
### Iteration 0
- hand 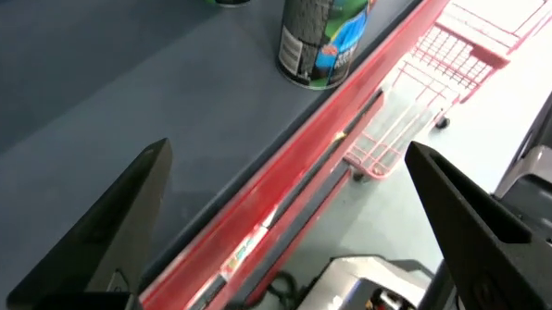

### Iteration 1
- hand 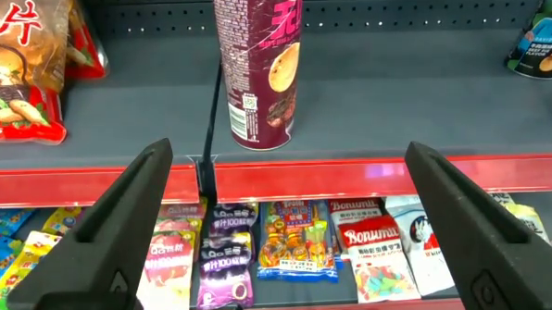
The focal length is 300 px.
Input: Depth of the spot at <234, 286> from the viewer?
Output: 58.0 cm
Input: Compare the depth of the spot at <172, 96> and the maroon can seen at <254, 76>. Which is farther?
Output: the spot at <172, 96>
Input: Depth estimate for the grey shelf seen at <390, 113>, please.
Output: 35.0 cm
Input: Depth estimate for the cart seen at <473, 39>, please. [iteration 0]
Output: 70.3 cm
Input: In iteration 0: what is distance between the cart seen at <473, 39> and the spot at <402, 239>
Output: 82.6 cm
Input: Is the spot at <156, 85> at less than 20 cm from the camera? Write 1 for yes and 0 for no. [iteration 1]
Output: 0
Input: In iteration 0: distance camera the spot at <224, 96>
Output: 26.1 cm
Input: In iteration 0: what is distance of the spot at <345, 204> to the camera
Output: 127.9 cm
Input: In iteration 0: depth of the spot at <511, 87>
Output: 165.0 cm
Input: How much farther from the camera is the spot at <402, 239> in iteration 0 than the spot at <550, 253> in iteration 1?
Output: 117.6 cm
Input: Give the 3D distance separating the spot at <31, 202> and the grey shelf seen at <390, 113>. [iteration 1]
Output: 38.9 cm
